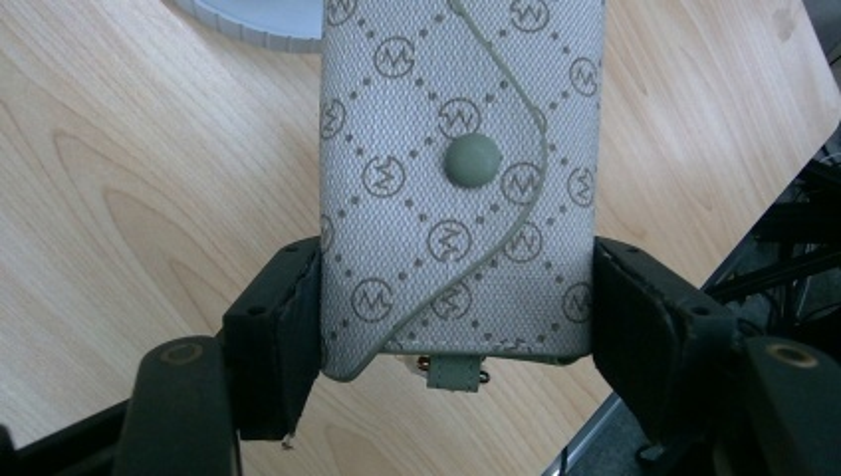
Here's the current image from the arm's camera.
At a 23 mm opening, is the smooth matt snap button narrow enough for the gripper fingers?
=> Yep.
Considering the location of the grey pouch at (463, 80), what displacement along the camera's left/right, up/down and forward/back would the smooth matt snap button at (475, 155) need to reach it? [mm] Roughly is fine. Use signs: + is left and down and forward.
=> (2, -15, 2)
